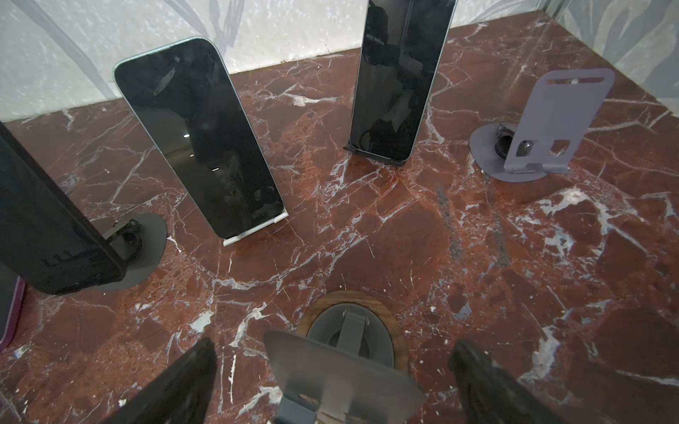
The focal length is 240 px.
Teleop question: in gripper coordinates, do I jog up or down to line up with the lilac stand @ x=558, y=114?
For pointing at the lilac stand @ x=558, y=114, the required vertical shift in the gripper's own frame is up.

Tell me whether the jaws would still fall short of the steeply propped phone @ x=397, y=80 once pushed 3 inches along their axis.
Yes

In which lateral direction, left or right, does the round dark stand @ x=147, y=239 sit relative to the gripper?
Left, no doubt.

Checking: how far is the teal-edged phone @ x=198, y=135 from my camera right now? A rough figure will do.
The camera is 7 inches from the teal-edged phone @ x=198, y=135.

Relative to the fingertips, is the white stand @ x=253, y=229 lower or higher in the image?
In the image, the white stand @ x=253, y=229 appears higher than the fingertips.

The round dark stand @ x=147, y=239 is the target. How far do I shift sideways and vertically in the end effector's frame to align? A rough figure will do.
The alignment correction needed for the round dark stand @ x=147, y=239 in the gripper frame is 8 inches to the left and 2 inches down.

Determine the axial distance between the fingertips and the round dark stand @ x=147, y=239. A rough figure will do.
Around 7 inches to go.

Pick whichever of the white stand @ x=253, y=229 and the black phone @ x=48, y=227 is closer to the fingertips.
Closer one's the white stand.

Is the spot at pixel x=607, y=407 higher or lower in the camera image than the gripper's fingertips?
The spot at pixel x=607, y=407 is lower in the camera image.

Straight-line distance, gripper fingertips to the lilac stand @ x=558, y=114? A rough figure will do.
Around 11 inches to the lilac stand @ x=558, y=114.

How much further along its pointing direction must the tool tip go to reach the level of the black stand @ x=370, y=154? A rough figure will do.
8 inches ahead.

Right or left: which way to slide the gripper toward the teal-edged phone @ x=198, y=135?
My answer: left.

